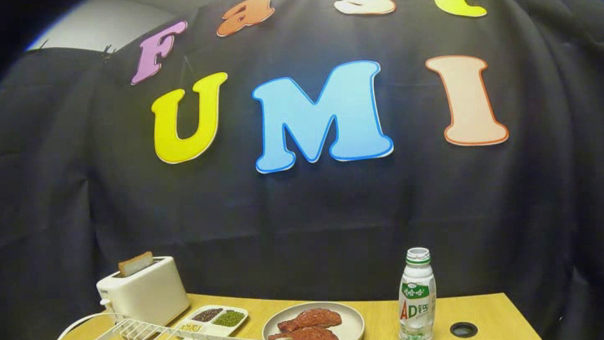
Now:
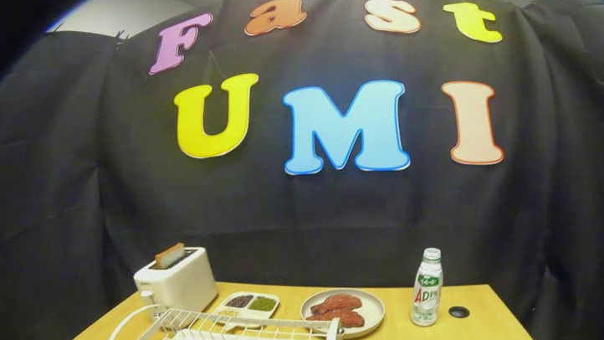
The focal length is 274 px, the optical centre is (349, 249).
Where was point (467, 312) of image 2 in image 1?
[474, 330]
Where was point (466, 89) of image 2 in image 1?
[453, 63]
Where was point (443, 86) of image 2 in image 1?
[427, 63]
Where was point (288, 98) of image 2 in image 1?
[257, 92]
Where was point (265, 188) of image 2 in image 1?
[239, 190]
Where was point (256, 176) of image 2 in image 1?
[229, 178]
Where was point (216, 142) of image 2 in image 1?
[188, 145]
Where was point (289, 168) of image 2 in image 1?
[261, 166]
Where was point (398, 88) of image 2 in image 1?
[373, 67]
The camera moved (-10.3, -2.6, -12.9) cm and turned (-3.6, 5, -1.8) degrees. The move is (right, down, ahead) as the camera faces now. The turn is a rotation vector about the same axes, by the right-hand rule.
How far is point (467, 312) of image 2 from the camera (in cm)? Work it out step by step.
Same point in image 1: (474, 330)
Lens distortion: too large to triangulate
Depth by eye: about 63.3 cm
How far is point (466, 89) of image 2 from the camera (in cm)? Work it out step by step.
Same point in image 1: (453, 63)
Lens distortion: too large to triangulate
Depth by eye: about 61.0 cm
